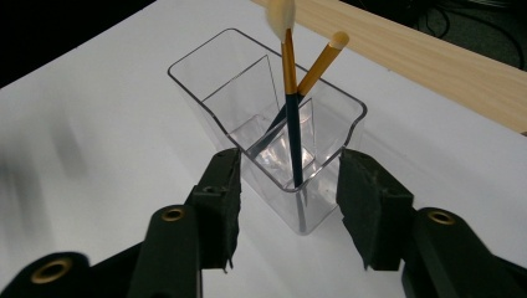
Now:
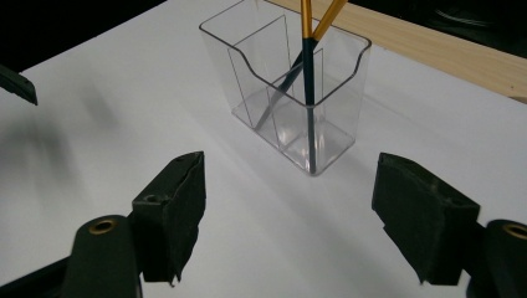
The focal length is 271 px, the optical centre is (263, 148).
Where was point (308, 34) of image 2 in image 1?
[292, 89]
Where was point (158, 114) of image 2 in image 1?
[138, 147]
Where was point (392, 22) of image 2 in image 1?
[398, 32]
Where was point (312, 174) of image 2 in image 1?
[301, 232]
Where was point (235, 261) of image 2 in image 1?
out of view
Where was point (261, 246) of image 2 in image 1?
out of view
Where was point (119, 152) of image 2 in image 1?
[97, 193]
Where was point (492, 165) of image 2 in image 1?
[511, 232]
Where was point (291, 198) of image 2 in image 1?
[277, 262]
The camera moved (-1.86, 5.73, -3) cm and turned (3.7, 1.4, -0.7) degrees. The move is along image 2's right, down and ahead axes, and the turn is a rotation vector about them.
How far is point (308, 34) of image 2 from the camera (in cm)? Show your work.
Same point in image 1: (292, 89)
Lens distortion: small
With the camera's turn undone = (292, 89) rotated by (-3.7, -1.4, 0.7) degrees = (286, 108)
Disparity in y = 108 - 34 = 74 px
Pixels from centre = 108 - 148 = -40 px
Depth = (focal length * move down - pixels from centre * move ahead) / disparity = (271 * 5.73 - (-40) * (-3)) / 74 = (1552.83 - 120) / 74 = 1432.83 / 74 = 19.4 cm
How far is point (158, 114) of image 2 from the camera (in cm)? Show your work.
Same point in image 1: (138, 147)
Lens distortion: small
With the camera's turn undone = (138, 147) rotated by (-3.7, -1.4, 0.7) degrees = (130, 163)
Disparity in y = 163 - 114 = 49 px
Pixels from centre = 163 - 148 = 15 px
Depth = (focal length * move down - pixels from centre * move ahead) / disparity = (271 * 5.73 - 15 * (-3)) / 49 = (1552.83 - (-45)) / 49 = 1597.83 / 49 = 32.6 cm
